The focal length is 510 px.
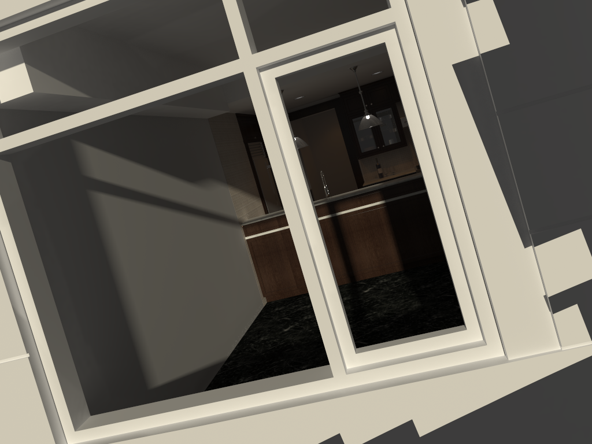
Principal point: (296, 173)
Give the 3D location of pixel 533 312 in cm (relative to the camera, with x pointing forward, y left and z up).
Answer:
(226, -105, -61)

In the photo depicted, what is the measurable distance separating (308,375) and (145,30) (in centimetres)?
283

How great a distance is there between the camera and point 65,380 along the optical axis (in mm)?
2769

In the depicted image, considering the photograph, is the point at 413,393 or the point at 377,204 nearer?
the point at 413,393

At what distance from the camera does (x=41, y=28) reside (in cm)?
260

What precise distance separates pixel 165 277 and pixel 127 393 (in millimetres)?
1073

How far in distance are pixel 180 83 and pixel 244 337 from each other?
12.3 feet

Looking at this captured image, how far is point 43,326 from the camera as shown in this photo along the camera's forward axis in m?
2.72

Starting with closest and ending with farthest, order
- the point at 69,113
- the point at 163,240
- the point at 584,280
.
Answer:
the point at 584,280
the point at 69,113
the point at 163,240

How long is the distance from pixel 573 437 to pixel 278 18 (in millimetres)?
3848

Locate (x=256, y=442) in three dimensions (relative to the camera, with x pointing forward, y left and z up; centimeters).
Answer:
(248, 19, -131)

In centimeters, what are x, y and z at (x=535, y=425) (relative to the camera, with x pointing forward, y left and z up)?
(227, -106, -112)

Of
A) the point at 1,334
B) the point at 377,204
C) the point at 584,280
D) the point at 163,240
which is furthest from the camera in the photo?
the point at 377,204

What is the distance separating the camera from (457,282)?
2.41 m

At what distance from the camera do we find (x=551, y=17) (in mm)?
2132

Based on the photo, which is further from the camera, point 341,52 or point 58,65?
point 58,65

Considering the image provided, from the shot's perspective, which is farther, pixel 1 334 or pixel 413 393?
pixel 1 334

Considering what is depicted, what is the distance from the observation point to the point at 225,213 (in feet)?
20.0

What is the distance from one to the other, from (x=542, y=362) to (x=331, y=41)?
5.62ft

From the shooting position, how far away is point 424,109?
231 centimetres

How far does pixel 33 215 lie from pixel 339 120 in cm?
699

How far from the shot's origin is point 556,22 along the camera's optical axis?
213cm

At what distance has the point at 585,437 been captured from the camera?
2.25m
